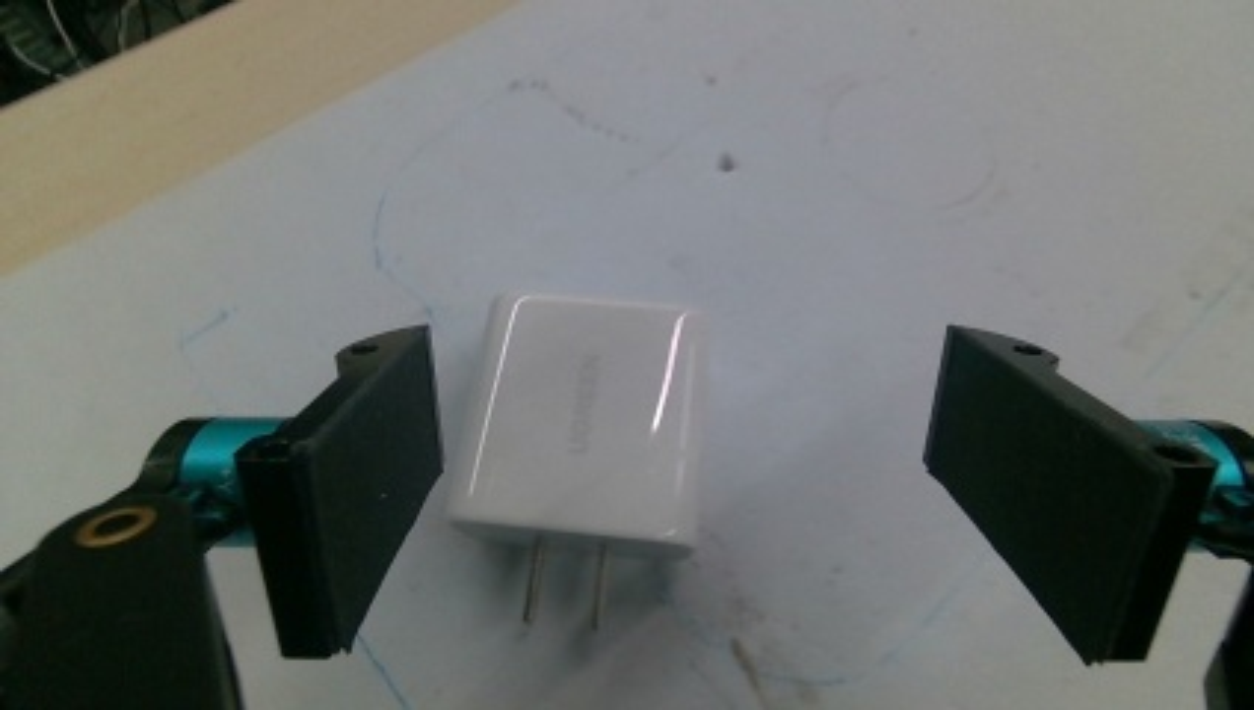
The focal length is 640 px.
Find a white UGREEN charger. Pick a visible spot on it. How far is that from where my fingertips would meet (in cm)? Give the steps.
Where the fingertips would meet: pixel (681, 397), depth ≈ 11.4 cm
White UGREEN charger: pixel (578, 462), depth ≈ 11.8 cm
Ahead = object depth − fingertip depth = 11.8 − 11.4 = 0.4 cm
Right of the fingertips ≈ -1.9 cm
Down from the fingertips ≈ 1.2 cm
Total distance = √(ahead² + right² + down²) = √(0.4² + (-1.9)² + 1.2²) = 2.3 cm
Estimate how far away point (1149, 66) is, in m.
0.20
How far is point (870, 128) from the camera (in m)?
0.19
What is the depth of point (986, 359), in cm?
9.3
